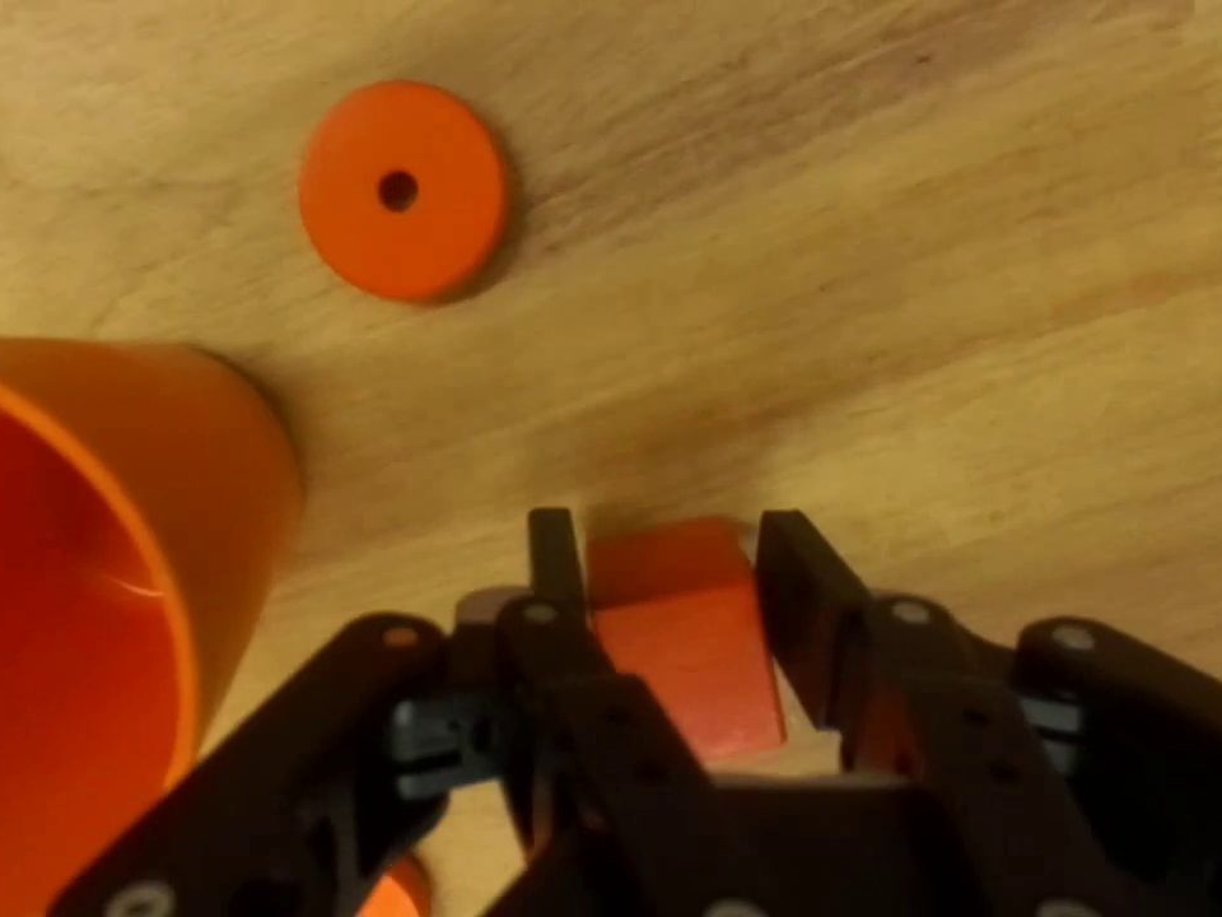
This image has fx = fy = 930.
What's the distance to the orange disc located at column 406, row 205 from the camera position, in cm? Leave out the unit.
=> 16.8
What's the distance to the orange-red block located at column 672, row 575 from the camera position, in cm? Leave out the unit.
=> 16.2
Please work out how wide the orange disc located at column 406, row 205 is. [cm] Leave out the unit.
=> 3.6
